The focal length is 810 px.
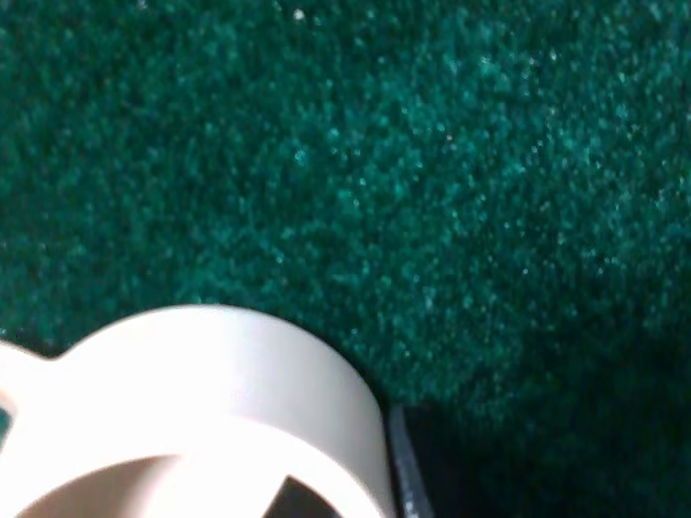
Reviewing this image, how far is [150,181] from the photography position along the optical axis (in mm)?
116

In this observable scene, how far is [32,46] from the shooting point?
4.31 inches

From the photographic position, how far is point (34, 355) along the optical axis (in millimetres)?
119

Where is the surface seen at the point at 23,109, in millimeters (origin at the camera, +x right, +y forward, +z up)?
(-44, 112, 20)

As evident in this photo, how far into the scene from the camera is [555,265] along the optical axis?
0.400 feet

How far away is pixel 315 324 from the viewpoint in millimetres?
123

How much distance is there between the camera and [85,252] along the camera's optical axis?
0.388ft

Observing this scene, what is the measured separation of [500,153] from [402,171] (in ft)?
0.047

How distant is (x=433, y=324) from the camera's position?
0.124 m

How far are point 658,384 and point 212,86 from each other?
8.2 centimetres

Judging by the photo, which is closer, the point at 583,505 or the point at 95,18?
the point at 95,18

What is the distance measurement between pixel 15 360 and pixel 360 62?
64mm

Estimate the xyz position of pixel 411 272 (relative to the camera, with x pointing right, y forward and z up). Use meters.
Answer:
(0.010, 0.121, -0.002)

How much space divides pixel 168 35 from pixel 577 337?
0.075 m

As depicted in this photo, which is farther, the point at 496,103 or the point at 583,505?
the point at 583,505

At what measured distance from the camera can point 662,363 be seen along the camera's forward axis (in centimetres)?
12.8

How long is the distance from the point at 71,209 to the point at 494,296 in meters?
0.063

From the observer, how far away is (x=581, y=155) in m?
0.117

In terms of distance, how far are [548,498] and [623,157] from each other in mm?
57

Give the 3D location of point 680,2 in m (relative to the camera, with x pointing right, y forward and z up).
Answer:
(0.045, 0.111, 0.035)
